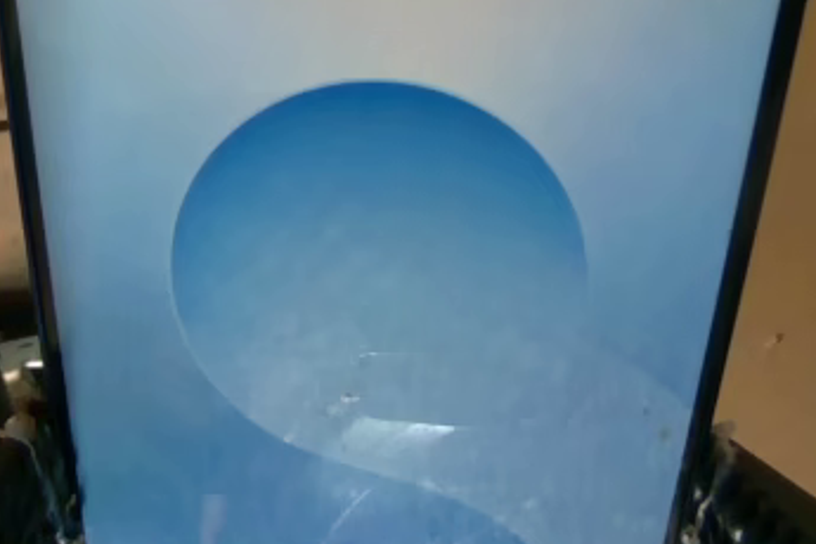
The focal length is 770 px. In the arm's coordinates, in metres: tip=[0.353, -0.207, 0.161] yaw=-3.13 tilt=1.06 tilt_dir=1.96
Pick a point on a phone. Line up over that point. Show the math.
Phone: pixel (403, 3)
Going straight down, the gripper lands at: (376, 473)
Gap right in the picture ≈ 0.028 m
Gap up in the picture ≈ 0.031 m
Picture right, in the arm's axes = (cos(yaw), sin(yaw)) = (cos(-3.13), sin(-3.13)) = (-1.000, -0.012)
Picture up, in the arm's axes = (-sin(yaw), cos(yaw)) = (0.012, -1.000)
Move = gap right · picture right + gap up · picture up = 0.028 · (-1.000, -0.012) + 0.031 · (0.012, -1.000) = (-0.028, -0.031) m
Goal = tip + move = (0.353, -0.207) + (-0.028, -0.031) = (0.325, -0.238) m
Length of the move = √((-0.028)² + (-0.031)²) = 0.042 m
Lined up before moving (within 0.02 m)? 0.042 ≥ 0.02, so no
